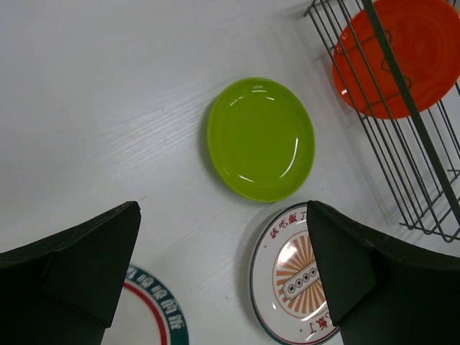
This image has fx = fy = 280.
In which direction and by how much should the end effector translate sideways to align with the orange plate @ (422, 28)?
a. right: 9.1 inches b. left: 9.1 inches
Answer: a
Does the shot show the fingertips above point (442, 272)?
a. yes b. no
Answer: a
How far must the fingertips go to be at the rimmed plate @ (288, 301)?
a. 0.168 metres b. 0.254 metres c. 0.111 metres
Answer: b
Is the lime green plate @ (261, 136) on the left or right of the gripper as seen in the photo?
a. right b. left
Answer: a
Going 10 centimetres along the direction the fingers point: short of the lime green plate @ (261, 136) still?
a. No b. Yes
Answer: b
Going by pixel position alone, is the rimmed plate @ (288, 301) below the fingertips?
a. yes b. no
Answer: a
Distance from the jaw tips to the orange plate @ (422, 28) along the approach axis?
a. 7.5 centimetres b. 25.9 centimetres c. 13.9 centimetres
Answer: b
